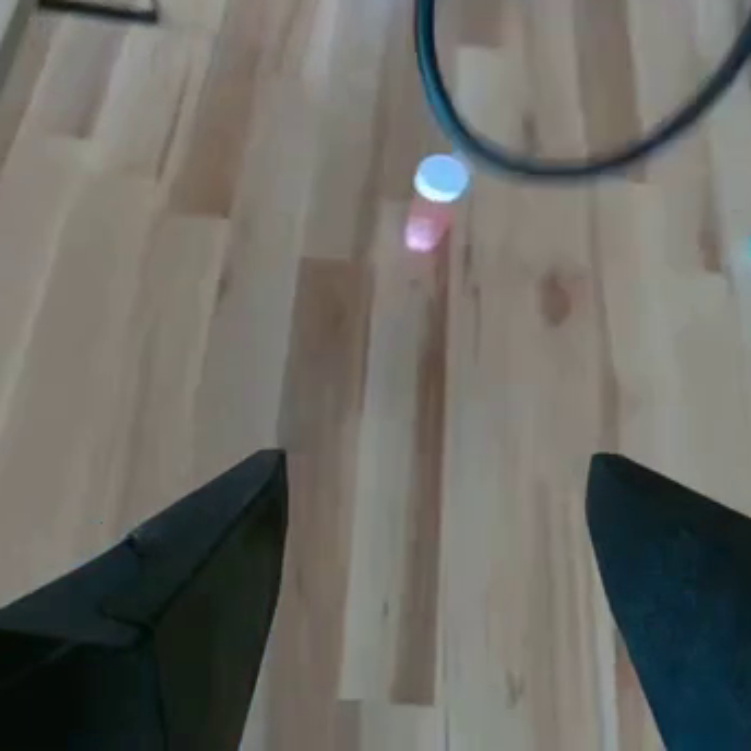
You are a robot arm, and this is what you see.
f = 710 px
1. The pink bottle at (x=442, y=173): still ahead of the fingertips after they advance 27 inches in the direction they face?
no
